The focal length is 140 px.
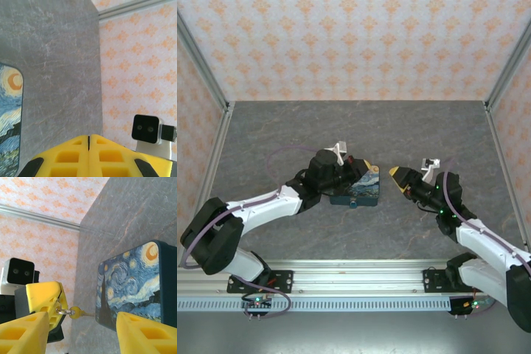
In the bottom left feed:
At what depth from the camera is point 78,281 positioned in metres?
0.719

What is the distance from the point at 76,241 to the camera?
908 millimetres

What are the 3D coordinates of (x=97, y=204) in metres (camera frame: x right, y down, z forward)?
(0.041, -0.268, 0.627)

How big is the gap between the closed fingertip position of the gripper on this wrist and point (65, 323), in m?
0.739

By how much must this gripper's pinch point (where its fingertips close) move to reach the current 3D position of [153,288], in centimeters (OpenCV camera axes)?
(8.1, -0.7, 8.0)

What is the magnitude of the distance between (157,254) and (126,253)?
65mm

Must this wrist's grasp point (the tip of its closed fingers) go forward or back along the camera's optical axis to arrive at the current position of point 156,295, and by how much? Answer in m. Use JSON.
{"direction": "forward", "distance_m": 0.074}

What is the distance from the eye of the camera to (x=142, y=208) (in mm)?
335

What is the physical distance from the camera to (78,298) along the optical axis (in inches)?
26.48

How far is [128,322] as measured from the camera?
77 mm

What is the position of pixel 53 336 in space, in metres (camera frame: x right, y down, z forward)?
(-0.048, 0.099, 0.198)

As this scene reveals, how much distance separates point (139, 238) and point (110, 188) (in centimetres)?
29.7

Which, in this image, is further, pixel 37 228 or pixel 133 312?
pixel 37 228

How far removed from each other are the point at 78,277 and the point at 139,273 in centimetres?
54.5

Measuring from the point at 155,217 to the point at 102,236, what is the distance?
0.246 m

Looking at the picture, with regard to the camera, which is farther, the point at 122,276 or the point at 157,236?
the point at 157,236

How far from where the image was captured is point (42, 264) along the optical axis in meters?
0.801

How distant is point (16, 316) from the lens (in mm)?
167

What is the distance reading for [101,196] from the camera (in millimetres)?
597

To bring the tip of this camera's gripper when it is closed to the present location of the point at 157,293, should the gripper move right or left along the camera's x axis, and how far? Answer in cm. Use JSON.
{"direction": "right", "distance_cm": 8.2}

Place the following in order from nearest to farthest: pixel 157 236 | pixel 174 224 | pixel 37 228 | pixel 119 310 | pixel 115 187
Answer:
pixel 119 310, pixel 174 224, pixel 157 236, pixel 115 187, pixel 37 228

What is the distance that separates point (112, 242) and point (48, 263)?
1.581 ft

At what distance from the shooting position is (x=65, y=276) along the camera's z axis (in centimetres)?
83.5

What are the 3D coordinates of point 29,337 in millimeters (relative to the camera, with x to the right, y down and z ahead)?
(-26, 32, 63)

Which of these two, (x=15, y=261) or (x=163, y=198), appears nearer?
(x=15, y=261)

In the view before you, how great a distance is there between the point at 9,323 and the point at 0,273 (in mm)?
757

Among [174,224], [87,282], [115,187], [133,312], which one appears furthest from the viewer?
[87,282]
